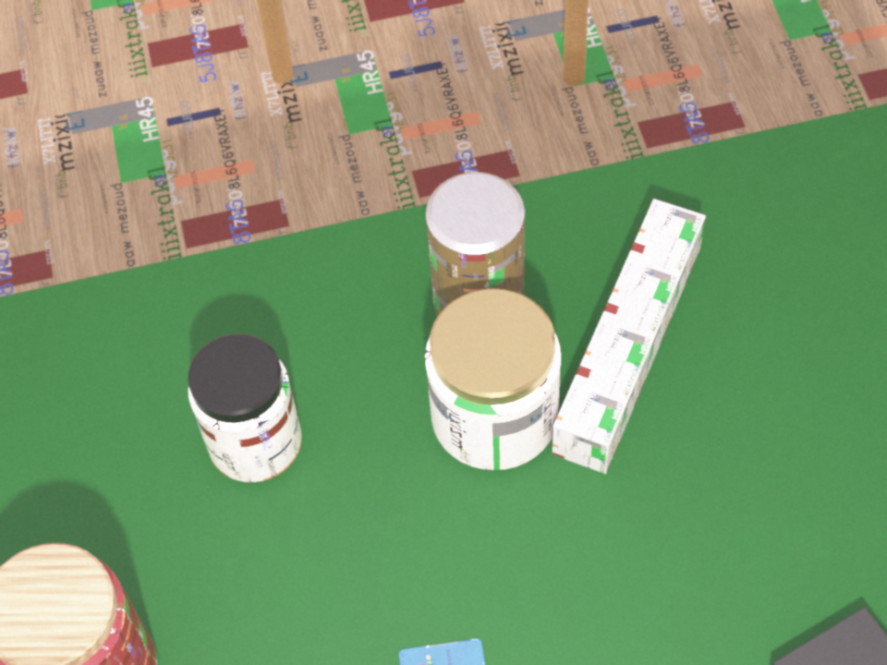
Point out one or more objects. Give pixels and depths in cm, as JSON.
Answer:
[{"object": "can", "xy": [474, 237], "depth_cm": 109.9}]

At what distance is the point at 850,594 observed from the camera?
109.2 cm

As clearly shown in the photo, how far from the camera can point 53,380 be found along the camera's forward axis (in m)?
1.198

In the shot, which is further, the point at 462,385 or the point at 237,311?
the point at 237,311

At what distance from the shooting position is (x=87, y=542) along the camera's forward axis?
3.716ft

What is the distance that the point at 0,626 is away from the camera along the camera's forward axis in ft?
3.164

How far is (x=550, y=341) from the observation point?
3.523ft

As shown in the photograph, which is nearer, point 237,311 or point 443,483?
point 443,483

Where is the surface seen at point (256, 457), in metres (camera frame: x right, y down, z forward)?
(-0.125, 0.084, 1.113)

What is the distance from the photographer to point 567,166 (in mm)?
2081

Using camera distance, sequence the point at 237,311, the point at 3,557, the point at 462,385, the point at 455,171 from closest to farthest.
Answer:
the point at 462,385 < the point at 3,557 < the point at 237,311 < the point at 455,171

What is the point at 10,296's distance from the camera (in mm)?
1235

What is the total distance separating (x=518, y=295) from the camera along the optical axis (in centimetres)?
109.2

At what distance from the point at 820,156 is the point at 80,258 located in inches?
41.96

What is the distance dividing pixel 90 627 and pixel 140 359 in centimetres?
28.5

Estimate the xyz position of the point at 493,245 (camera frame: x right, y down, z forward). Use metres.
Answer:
(0.033, -0.058, 1.097)

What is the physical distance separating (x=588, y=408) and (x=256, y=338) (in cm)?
22.7
